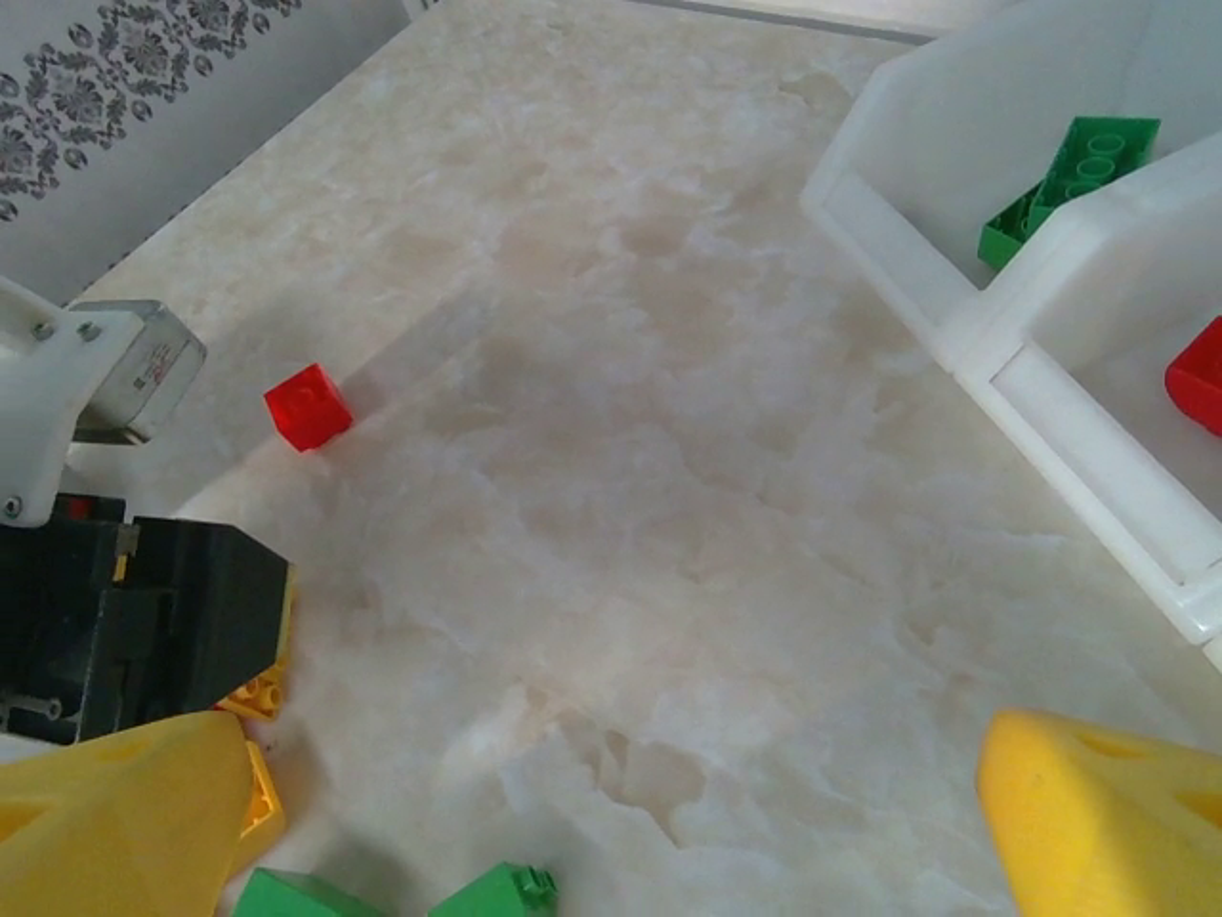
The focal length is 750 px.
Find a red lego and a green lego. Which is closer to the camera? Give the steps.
Red lego: at (312, 415), depth ≈ 36.7 cm
Green lego: at (489, 893), depth ≈ 22.5 cm
Depths: 22.5 < 36.7
Closer to the camera: green lego
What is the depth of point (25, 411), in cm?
20.6
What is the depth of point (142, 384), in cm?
23.6
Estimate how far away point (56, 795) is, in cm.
6.9
